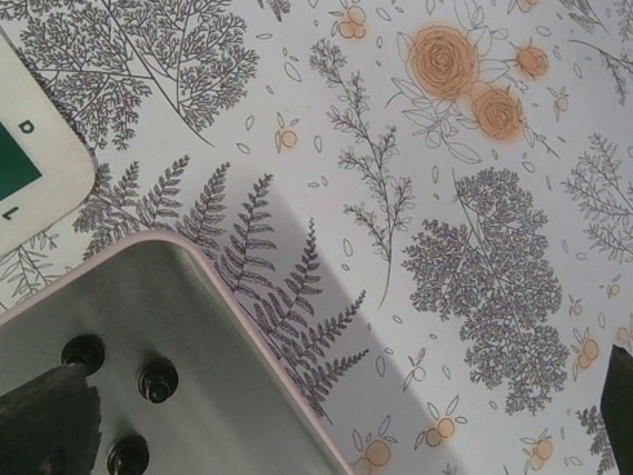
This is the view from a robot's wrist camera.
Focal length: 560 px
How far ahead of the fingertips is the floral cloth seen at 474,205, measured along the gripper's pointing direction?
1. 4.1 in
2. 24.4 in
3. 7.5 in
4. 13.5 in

3.

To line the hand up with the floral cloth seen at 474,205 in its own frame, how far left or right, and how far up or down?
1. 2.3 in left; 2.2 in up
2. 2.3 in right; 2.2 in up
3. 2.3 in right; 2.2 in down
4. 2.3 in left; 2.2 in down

3.

